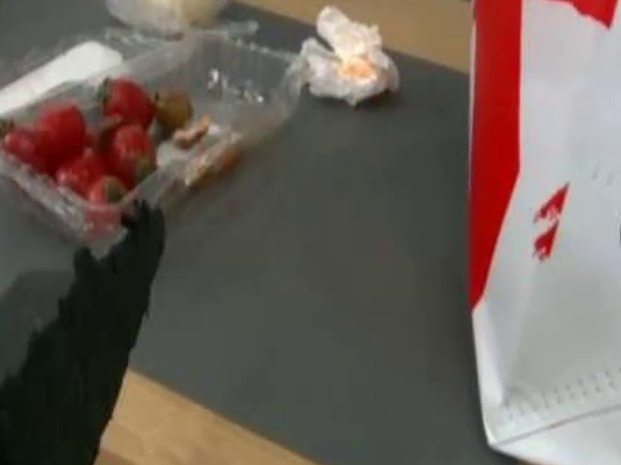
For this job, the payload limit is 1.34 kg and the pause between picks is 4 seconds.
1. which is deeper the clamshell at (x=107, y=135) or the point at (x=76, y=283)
Farther: the clamshell at (x=107, y=135)
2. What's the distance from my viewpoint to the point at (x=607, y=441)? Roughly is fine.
Roughly 21 centimetres.
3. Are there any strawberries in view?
Yes, there are.
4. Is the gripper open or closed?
Can't tell; only one dark finger-like shape shows.
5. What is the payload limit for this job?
The payload limit is 1.34 kg.
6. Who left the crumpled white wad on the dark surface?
The photo can't show who left it there.
